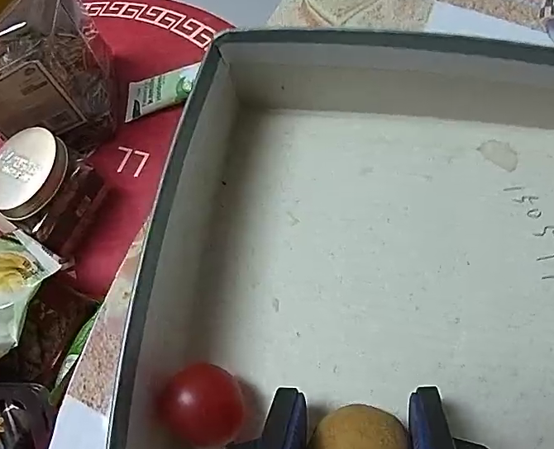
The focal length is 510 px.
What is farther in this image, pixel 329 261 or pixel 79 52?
pixel 79 52

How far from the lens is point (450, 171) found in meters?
0.151

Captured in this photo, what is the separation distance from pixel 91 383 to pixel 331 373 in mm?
77

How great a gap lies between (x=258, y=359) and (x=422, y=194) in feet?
0.226

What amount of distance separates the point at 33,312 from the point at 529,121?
32.3 centimetres

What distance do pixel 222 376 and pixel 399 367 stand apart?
0.047 metres

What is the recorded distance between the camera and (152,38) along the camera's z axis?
0.492 metres

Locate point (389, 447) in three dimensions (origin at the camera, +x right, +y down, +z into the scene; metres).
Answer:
(0.024, 0.049, 0.101)

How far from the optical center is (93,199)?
39.4 cm

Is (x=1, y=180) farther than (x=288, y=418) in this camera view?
Yes

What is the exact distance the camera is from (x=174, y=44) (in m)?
0.480

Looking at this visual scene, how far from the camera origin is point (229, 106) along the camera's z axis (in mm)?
165

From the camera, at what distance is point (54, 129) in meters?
0.401

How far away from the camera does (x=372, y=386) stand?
5.02 inches

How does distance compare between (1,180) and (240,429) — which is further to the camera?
(1,180)

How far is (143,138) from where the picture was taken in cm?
43.3

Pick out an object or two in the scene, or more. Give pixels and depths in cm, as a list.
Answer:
- red mat [139, 171]: 41.9 cm

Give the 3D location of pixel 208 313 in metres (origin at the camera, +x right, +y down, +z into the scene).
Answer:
(-0.020, 0.025, 0.145)
